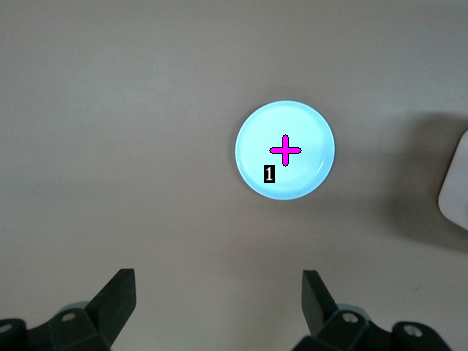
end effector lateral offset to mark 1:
10 cm right
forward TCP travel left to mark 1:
39 cm
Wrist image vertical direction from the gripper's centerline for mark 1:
up
